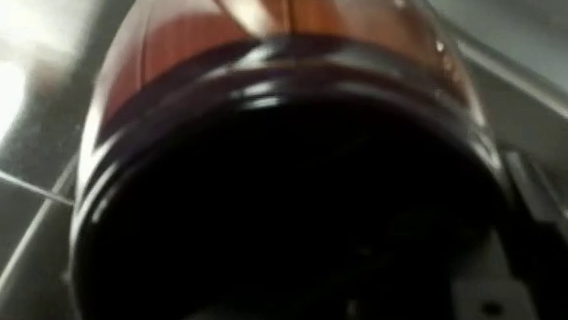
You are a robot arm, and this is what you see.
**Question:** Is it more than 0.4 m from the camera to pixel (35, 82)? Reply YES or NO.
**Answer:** NO.

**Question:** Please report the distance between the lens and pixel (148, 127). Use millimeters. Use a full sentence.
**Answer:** Measured from the camera, pixel (148, 127) is 122 mm away.

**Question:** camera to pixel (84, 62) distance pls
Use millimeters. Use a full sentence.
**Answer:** From the viewpoint of this photo, pixel (84, 62) is 258 mm away.

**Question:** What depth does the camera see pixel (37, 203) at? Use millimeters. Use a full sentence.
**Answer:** Along the camera's viewing axis, pixel (37, 203) is 276 mm out.

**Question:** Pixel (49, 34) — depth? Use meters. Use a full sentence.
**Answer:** The estimated depth of pixel (49, 34) from the camera is 0.252 m.

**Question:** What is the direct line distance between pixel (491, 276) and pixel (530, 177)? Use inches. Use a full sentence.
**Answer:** Measured point to point, pixel (491, 276) and pixel (530, 177) are 1.8 in apart.

